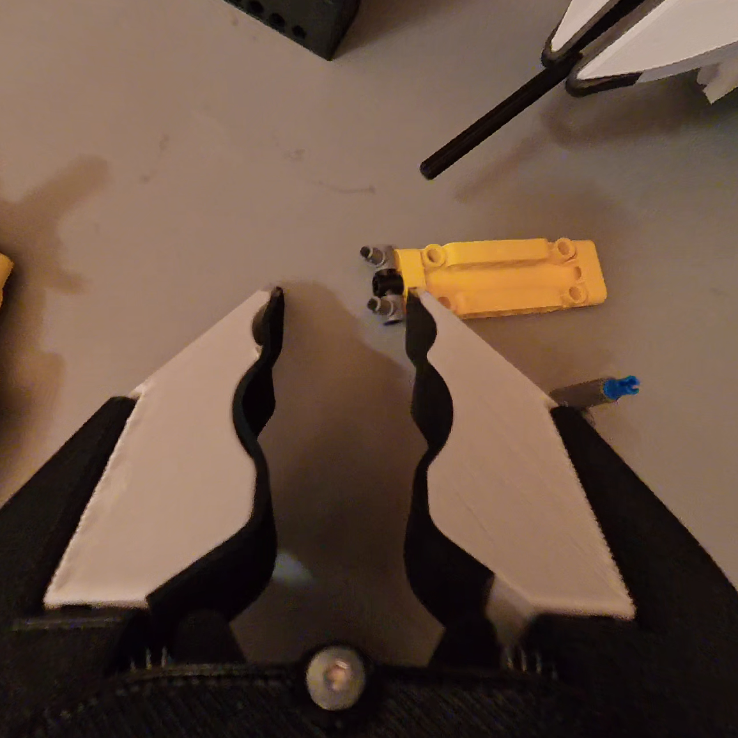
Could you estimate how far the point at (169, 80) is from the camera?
approximately 15.6 cm

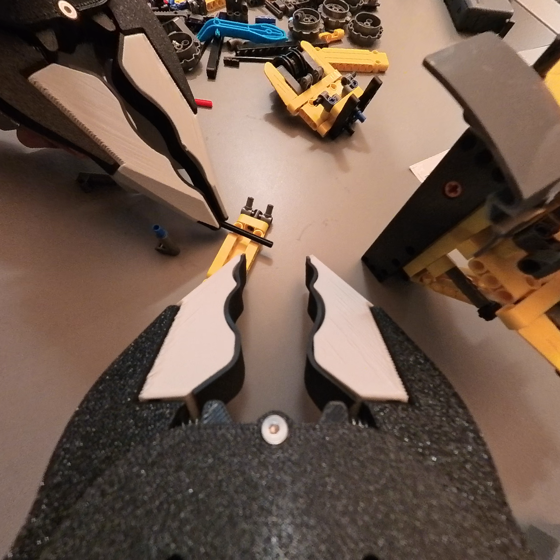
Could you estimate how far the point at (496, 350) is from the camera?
approximately 16.3 cm

